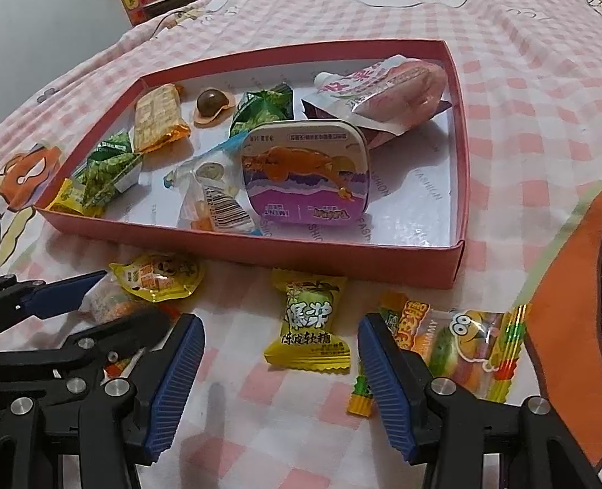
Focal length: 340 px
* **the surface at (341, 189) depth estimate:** 14.6 cm
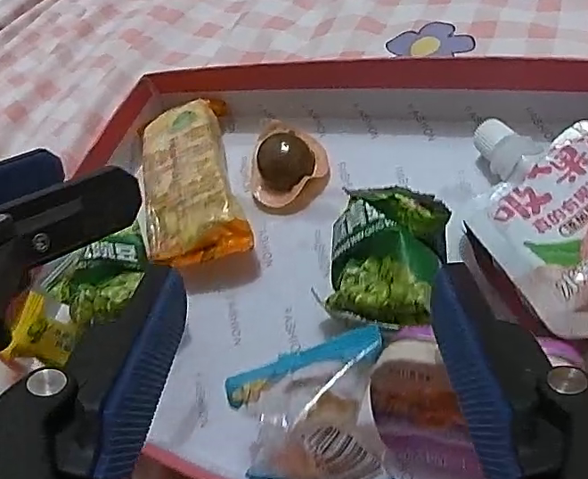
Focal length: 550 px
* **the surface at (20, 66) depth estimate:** 44.5 cm
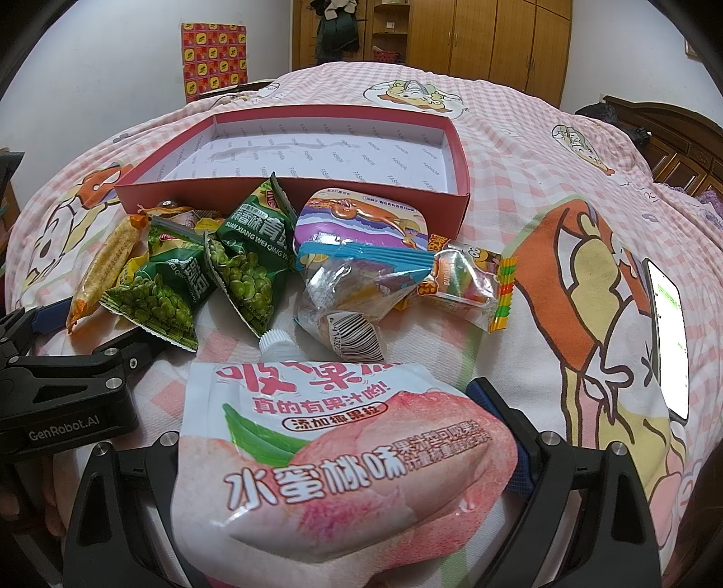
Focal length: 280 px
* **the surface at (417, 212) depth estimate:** 13.1 cm
